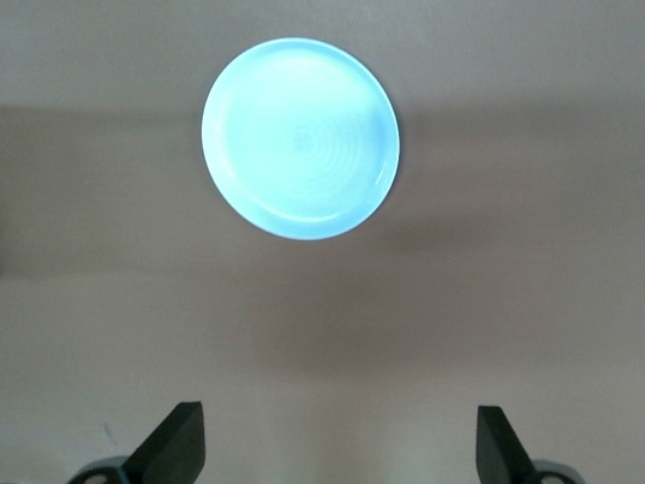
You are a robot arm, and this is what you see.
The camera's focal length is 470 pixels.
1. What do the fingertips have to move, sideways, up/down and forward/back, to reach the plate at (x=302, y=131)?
left: 5.6 centimetres, up: 13.7 centimetres, forward: 29.6 centimetres
